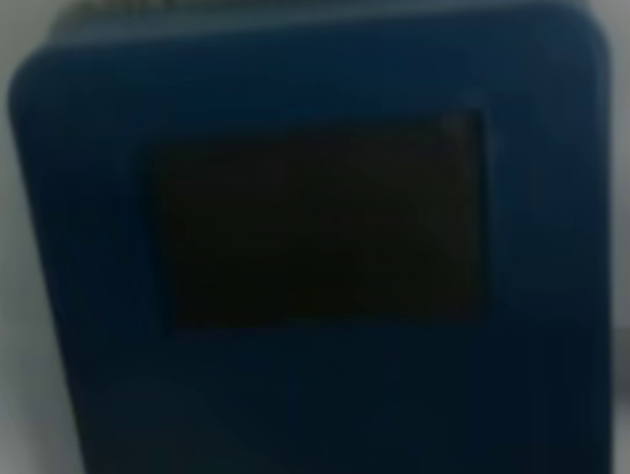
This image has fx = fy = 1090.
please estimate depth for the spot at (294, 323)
9.9 centimetres.

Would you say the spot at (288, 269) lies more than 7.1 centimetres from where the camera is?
Yes.

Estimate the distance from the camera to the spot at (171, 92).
9.1 centimetres.

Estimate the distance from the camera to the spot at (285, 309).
9.8 centimetres.

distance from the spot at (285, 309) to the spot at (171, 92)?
2.2 centimetres.

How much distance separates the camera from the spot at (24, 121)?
9.3 centimetres.

